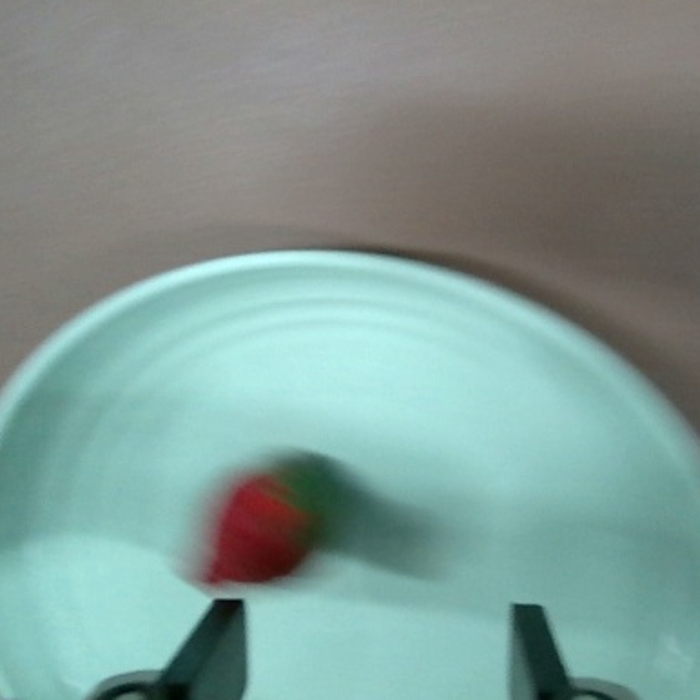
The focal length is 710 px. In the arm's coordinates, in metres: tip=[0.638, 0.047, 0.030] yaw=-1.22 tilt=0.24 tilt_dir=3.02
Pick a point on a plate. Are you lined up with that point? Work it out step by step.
Plate: pixel (561, 443)
Going straight down, the gripper lands at: (395, 589)
Error right in the picture: about 0.043 m
Error up in the picture: about 0.045 m
Picture right, in the arm's axes = (cos(yaw), sin(yaw)) = (cos(-1.22), sin(-1.22)) = (0.344, -0.939)
Picture up, in the arm's axes = (-sin(yaw), cos(yaw)) = (0.939, 0.344)
Move = error right * picture right + error up * picture up = 0.043 * (0.344, -0.939) + 0.045 * (0.939, 0.344) = (0.057, -0.025) m
Goal = tip + move = (0.638, 0.047) + (0.057, -0.025) = (0.695, 0.022) m
Length of the move = sqrt(0.057^2 + (-0.025)^2) = 0.062 m
Lined up (within 0.02 m)? 0.062 >= 0.02, so no
